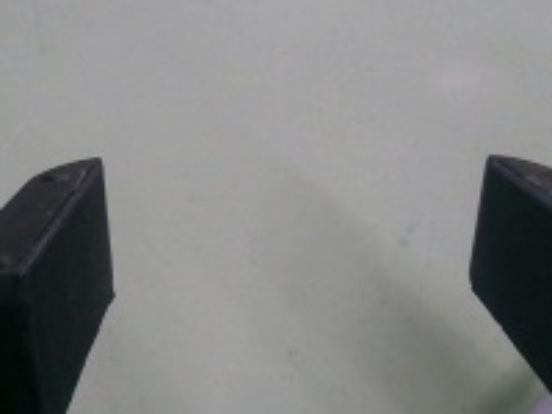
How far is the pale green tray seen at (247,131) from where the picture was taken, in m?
0.182

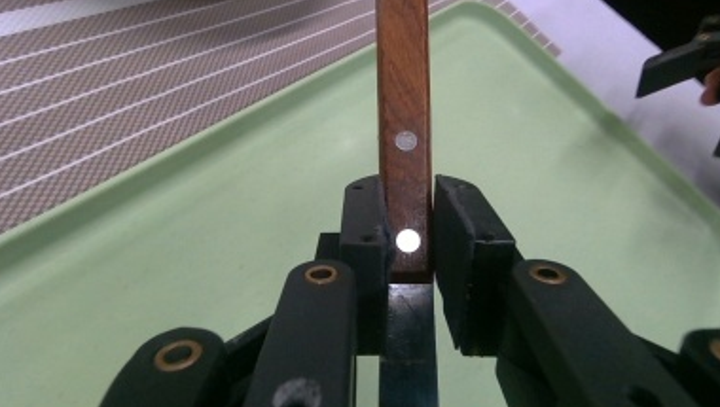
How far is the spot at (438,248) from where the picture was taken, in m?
0.093

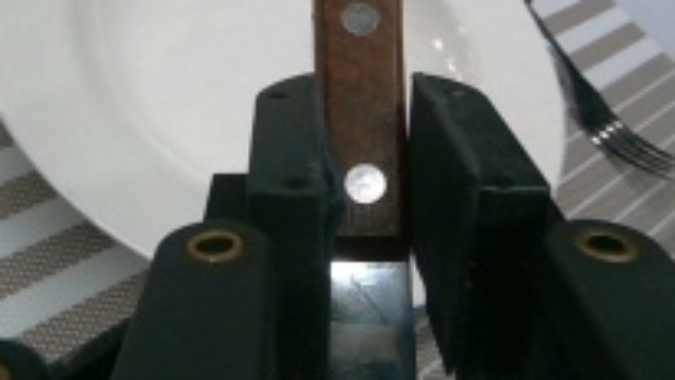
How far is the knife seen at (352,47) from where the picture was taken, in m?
0.099

